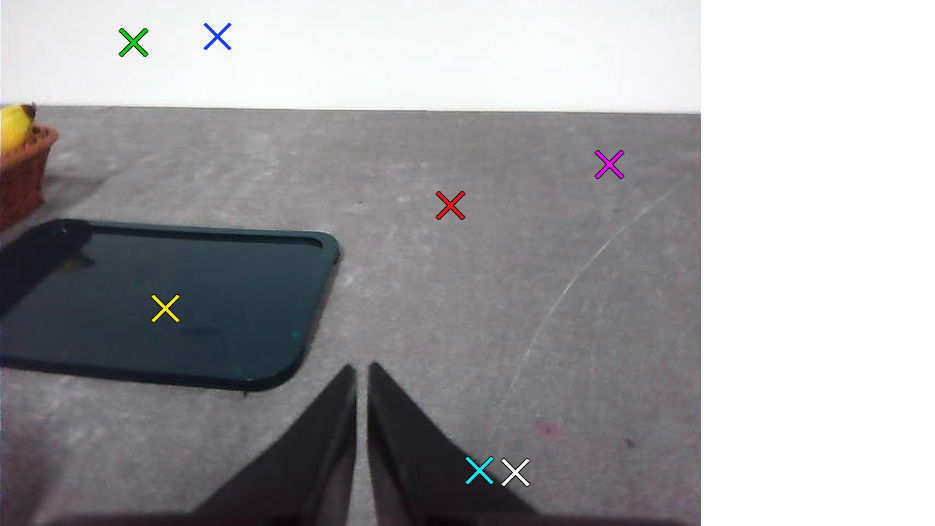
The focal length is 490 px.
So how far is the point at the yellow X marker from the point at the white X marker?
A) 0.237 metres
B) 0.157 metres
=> A
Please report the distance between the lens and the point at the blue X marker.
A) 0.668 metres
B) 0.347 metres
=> A
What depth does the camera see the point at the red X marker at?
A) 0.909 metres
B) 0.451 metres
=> B
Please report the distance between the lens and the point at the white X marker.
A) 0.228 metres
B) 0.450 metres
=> A
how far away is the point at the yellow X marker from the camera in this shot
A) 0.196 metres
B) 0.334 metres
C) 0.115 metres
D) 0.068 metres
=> B
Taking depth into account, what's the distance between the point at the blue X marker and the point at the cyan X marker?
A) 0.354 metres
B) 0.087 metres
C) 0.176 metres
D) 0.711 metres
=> D
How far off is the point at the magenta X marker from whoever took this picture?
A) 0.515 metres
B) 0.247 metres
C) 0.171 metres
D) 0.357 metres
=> A
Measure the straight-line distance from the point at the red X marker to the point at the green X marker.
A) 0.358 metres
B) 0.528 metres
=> B
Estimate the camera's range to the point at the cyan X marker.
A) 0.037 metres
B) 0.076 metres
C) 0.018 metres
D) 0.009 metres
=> B
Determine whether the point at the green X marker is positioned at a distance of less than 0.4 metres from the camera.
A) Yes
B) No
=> B
